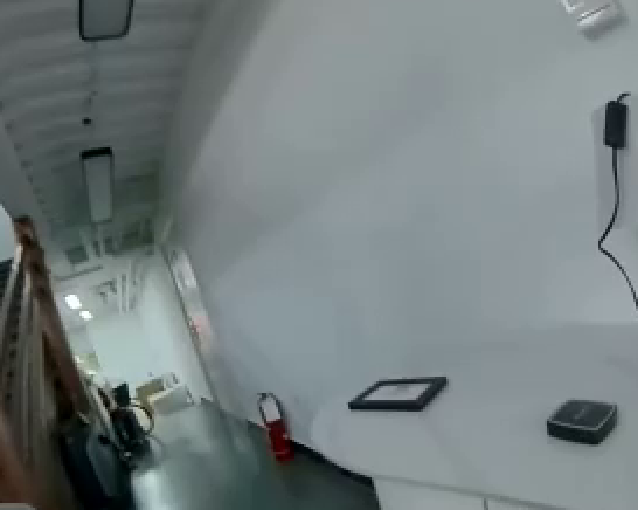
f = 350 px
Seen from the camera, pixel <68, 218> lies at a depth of three hundred twenty-five centimetres.
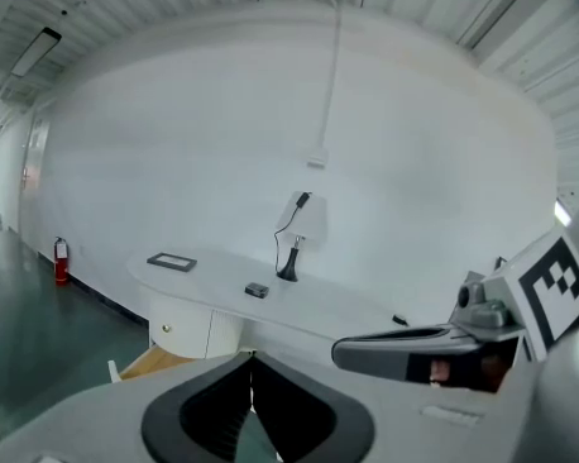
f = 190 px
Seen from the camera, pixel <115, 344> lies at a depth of seventy-nine centimetres.
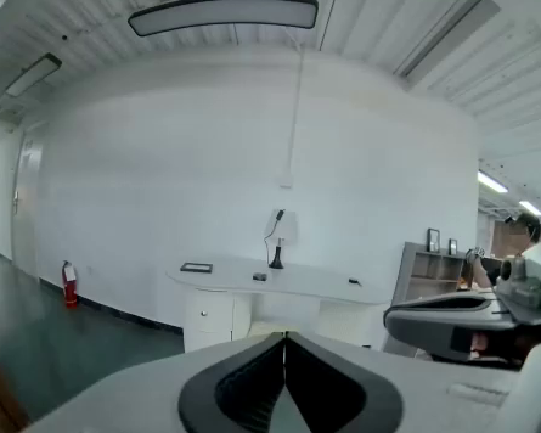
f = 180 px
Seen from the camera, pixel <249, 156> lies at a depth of one hundred thirty-five centimetres.
